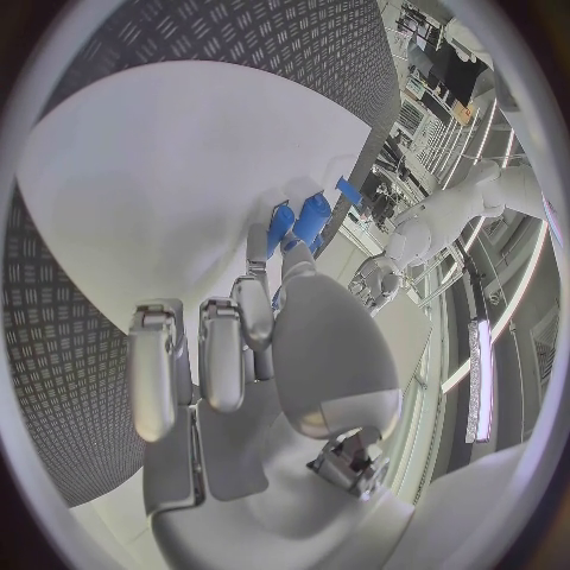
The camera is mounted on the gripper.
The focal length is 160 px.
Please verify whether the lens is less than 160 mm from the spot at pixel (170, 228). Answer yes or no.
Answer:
Yes.
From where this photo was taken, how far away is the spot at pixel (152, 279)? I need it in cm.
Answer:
Around 7 cm.
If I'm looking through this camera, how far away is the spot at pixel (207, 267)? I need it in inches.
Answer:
Around 4 in.
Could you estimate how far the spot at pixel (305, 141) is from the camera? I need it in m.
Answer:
Around 0.11 m.
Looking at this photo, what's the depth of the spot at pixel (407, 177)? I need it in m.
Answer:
Around 0.52 m.
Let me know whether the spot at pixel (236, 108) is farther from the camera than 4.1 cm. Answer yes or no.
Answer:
Yes.
